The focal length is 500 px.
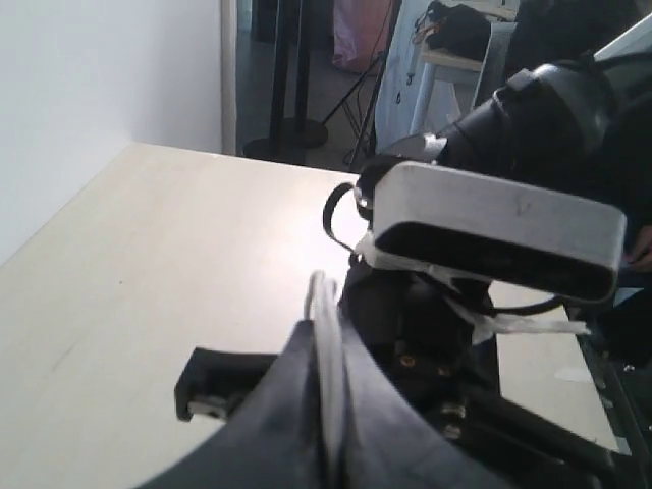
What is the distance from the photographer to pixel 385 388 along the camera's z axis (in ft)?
0.280

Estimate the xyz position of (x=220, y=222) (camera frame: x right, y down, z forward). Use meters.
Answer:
(-0.149, 0.001, 0.717)

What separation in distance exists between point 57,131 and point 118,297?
9.84 inches

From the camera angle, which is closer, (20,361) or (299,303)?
(20,361)

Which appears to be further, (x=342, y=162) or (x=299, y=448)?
(x=342, y=162)

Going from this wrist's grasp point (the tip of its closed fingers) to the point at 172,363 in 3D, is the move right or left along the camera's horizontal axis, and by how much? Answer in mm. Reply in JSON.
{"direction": "left", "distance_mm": 156}

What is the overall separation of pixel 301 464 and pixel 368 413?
0.018 metres

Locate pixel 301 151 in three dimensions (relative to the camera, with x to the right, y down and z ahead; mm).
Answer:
(-115, -344, 2447)

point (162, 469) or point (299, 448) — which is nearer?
point (299, 448)

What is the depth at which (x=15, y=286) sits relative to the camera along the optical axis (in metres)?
0.575

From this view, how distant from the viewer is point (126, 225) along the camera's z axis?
27.06 inches

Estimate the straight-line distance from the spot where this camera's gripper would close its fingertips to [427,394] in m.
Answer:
0.109

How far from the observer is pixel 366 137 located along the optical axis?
2533 millimetres

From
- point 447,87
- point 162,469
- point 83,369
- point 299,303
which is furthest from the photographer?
point 447,87

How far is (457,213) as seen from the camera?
0.175 metres

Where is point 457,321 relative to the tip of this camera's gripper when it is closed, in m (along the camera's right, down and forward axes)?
(0.057, 0.012, 0.102)

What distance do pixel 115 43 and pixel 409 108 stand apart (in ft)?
4.930

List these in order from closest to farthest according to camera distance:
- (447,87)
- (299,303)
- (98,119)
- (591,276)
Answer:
(591,276)
(299,303)
(98,119)
(447,87)

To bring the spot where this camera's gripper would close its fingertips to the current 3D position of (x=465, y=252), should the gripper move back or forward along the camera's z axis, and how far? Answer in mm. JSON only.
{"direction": "forward", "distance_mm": 58}

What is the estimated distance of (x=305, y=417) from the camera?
76 mm

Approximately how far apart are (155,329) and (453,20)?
143.9 cm

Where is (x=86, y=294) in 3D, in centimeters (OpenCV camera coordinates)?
(-27.2, 8.4, 57.6)

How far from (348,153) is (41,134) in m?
1.975

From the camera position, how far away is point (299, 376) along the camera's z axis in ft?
0.290

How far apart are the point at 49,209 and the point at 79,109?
0.478 feet

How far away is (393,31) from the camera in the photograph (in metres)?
2.159

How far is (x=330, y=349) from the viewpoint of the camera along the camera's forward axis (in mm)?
99
